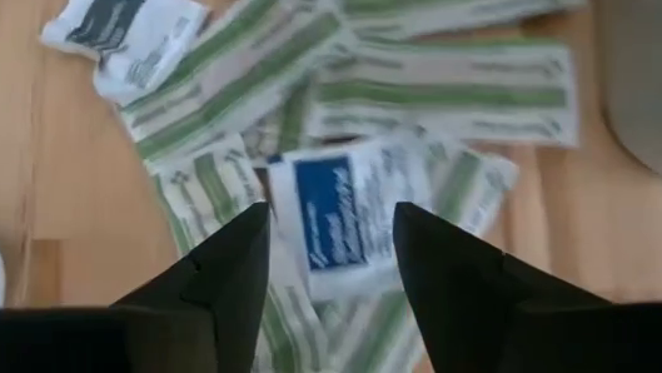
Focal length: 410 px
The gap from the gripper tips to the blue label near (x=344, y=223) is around 2.5cm.
